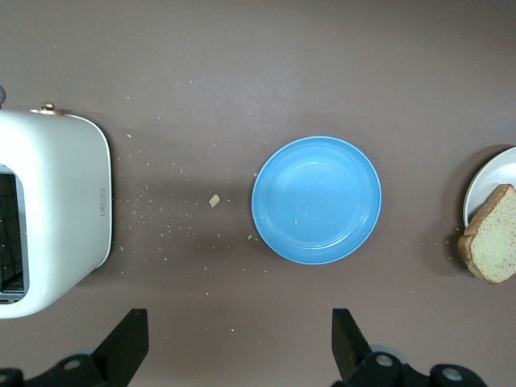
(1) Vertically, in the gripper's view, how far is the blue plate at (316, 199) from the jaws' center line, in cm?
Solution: Up by 3.0 cm
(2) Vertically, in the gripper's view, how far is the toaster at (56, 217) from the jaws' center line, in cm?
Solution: Up by 2.6 cm
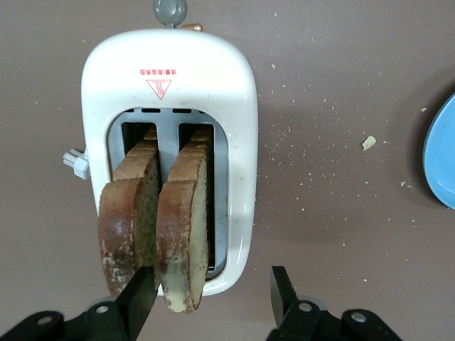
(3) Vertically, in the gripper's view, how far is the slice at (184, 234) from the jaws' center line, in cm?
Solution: Up by 3.0 cm
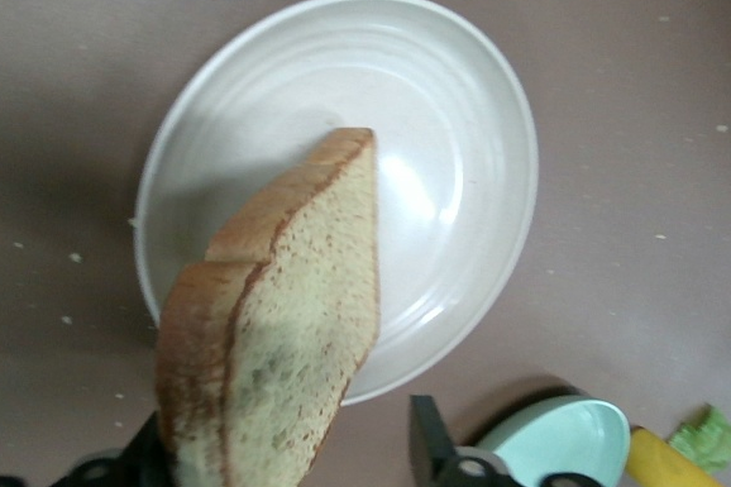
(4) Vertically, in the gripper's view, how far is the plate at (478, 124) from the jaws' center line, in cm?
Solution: Up by 10.7 cm
